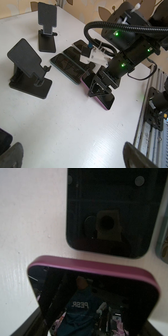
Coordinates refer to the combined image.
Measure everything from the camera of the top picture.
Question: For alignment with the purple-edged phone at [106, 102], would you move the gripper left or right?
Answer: Right.

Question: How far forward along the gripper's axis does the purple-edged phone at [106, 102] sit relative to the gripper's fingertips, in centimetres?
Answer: 24.2 cm.

